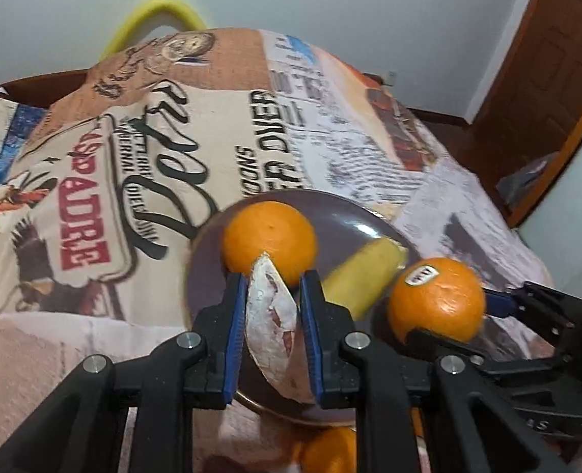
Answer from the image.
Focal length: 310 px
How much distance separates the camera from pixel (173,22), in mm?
1005mm
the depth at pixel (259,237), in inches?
7.8in
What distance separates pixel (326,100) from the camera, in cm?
47.3cm
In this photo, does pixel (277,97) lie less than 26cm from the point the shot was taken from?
Nope
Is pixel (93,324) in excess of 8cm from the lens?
Yep
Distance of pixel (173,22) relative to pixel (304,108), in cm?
102.1cm
